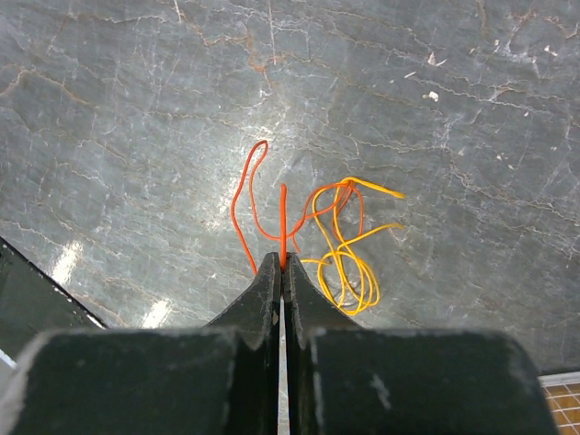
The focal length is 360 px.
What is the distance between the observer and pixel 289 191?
29.7cm

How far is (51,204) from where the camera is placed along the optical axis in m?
0.36

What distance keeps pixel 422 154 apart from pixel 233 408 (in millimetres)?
263

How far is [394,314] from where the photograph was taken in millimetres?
294

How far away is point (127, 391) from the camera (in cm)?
3.0

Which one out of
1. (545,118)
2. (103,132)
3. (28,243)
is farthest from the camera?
(28,243)

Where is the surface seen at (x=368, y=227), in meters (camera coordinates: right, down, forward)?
(0.062, 0.008, 0.287)

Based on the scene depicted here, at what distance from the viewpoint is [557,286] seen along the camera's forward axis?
0.859 feet

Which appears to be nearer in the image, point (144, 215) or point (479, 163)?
point (479, 163)

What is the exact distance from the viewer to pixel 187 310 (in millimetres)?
341

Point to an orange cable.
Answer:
(282, 218)

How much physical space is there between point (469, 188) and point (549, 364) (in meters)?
0.15

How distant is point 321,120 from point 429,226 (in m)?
0.12

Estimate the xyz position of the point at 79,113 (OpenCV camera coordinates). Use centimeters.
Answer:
(-19.7, -9.7, 33.2)

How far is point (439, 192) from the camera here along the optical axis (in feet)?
0.89

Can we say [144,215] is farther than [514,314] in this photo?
Yes

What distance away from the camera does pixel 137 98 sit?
0.32m

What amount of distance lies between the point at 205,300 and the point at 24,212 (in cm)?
21.6
